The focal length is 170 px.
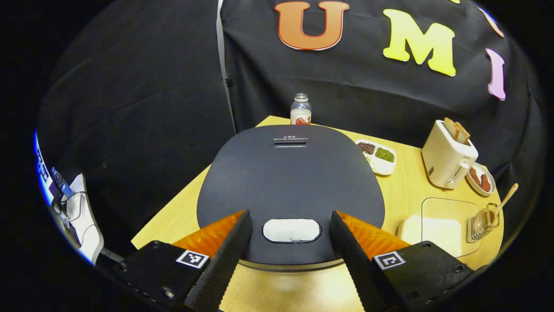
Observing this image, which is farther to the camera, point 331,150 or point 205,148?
point 205,148

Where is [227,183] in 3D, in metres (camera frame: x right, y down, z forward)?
(-0.057, 0.036, 0.189)

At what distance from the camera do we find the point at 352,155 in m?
0.209

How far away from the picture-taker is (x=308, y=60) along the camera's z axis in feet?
1.895

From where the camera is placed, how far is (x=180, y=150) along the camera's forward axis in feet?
2.382

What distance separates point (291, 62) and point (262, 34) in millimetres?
212

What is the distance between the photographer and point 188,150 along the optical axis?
76.7cm

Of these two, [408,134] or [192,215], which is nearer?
[192,215]

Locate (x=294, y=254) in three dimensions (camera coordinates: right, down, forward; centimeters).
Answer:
(1.2, 9.4, 12.2)

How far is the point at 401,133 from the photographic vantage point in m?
0.562

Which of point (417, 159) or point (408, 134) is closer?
point (417, 159)

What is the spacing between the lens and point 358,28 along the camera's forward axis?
414 millimetres

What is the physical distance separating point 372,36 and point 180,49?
77.3 centimetres

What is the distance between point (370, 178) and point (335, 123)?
54.7cm

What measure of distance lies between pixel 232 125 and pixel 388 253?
0.965 meters

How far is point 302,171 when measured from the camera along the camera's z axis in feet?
0.639

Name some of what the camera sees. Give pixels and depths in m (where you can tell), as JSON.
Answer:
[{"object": "wooden table", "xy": [288, 301]}, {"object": "dark grey rice cooker", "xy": [288, 177], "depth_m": 0.190}, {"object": "small bottle", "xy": [301, 109], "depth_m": 0.436}, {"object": "wire chopstick holder", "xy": [481, 222]}, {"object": "wooden spoon", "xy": [503, 198]}]

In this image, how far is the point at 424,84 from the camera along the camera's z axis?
407 mm
